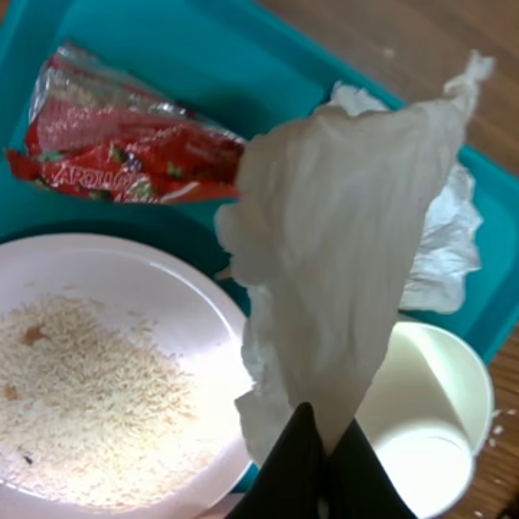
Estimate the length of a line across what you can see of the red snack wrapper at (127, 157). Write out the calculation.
Physical span: about 5.4 cm
Endpoints: (110, 199), (156, 90)
Span in pixels = sqrt((156 - 110)^2 + (199 - 90)^2) = 118 px
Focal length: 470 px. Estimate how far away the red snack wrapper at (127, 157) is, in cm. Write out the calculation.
Depth = focal length * physical span / span in pixels = 470 * 5.4 / 118 = 21.5 cm
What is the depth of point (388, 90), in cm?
25.0
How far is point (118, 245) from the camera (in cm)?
22.5
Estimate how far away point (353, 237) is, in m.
0.10
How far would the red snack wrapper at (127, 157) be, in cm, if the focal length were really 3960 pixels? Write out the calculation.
Depth = focal length * physical span / span in pixels = 3960 * 5.4 / 118 = 181.2 cm
